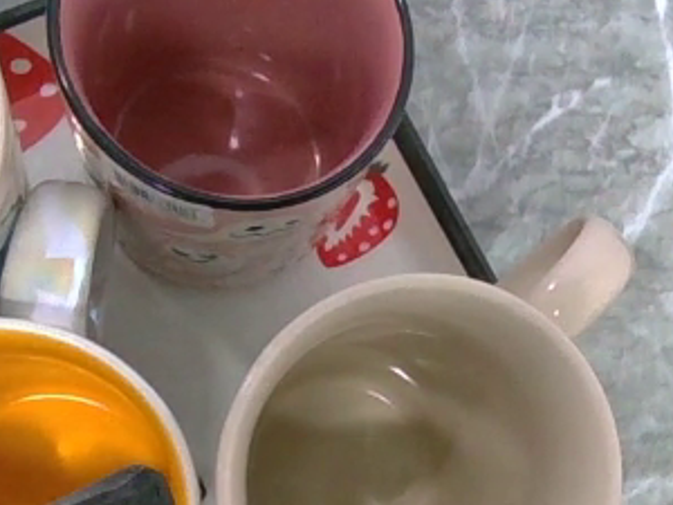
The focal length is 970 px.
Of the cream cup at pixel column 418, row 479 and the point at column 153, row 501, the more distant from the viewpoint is the cream cup at pixel column 418, row 479.
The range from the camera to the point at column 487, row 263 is three hundred seventy-two millimetres.
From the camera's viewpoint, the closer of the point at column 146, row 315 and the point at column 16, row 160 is the point at column 16, row 160.
